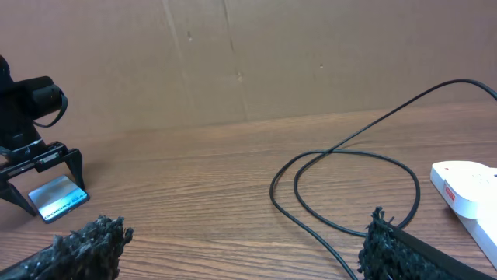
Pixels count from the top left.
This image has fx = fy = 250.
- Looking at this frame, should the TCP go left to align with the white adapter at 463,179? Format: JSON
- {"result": false}
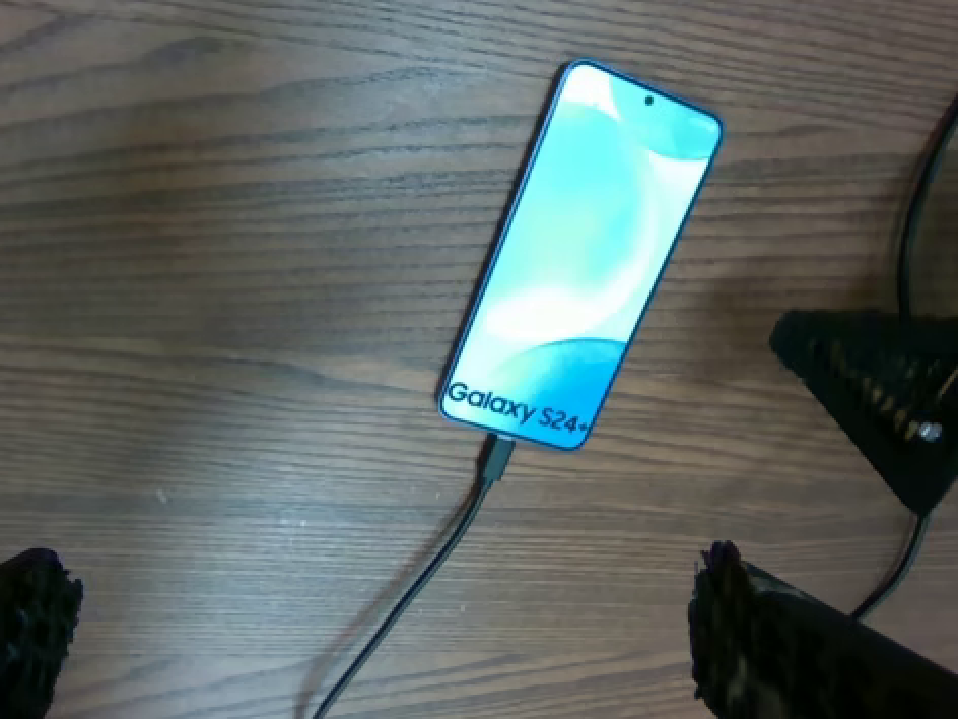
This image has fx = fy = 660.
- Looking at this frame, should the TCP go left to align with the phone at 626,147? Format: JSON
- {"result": false}
